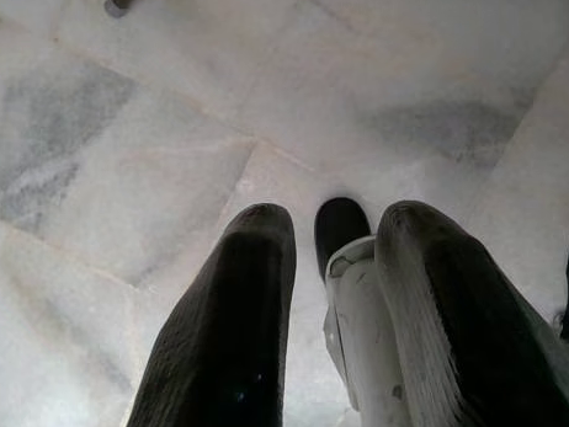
Depth of the pale tiled floor at [64, 126] from the viewer? Answer in a sentence.
The pale tiled floor at [64, 126] appears at a camera distance of 683 mm.
Depth of point [520, 252] from the viewer? Answer in a sentence.
Point [520, 252] appears at a camera distance of 634 mm.
Depth of point [171, 272] from the viewer? Answer in a sentence.
Point [171, 272] appears at a camera distance of 676 mm.
Depth of point [60, 283] from the viewer? Answer in a sentence.
Point [60, 283] appears at a camera distance of 694 mm.
Depth of point [405, 190] from the viewer? Answer in a sentence.
Point [405, 190] appears at a camera distance of 643 mm.
Depth of point [565, 215] from the viewer? Answer in a sentence.
Point [565, 215] appears at a camera distance of 626 mm.
